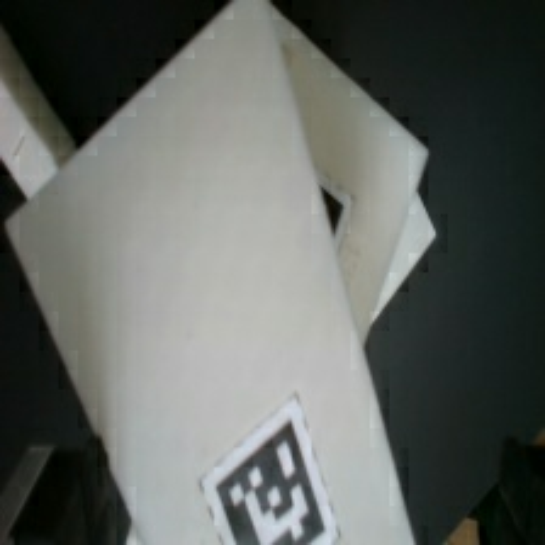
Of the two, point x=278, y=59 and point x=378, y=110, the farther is point x=378, y=110.
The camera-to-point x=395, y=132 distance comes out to five inches.
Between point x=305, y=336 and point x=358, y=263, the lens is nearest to point x=305, y=336.
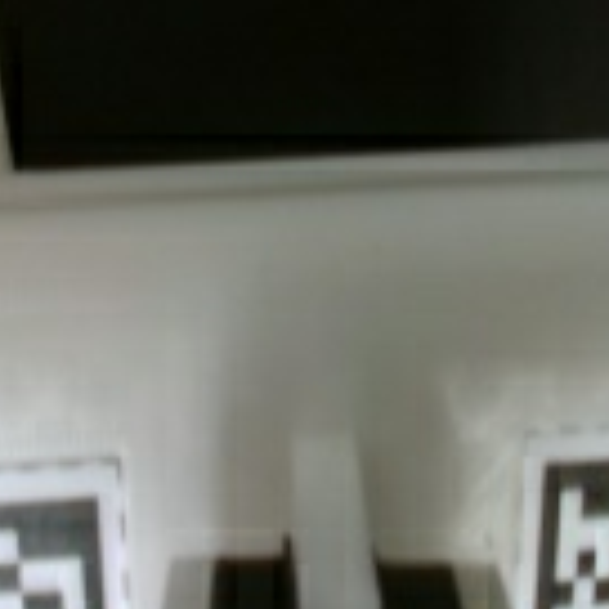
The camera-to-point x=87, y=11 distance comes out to six inches.
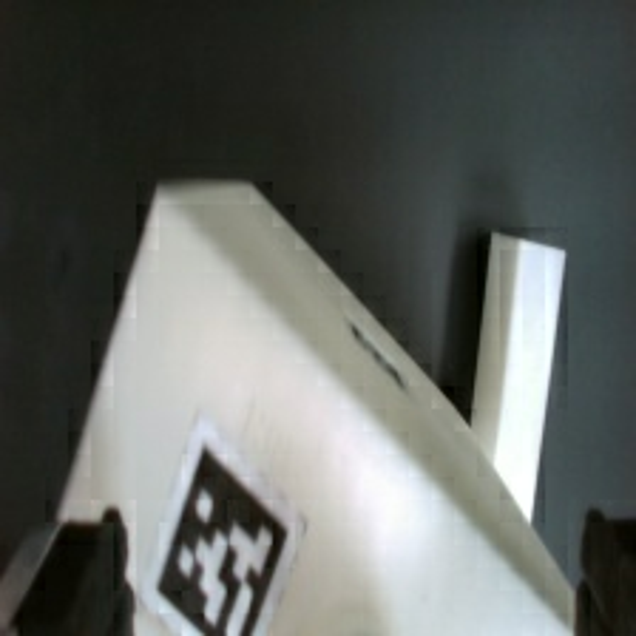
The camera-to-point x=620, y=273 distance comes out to nine inches.
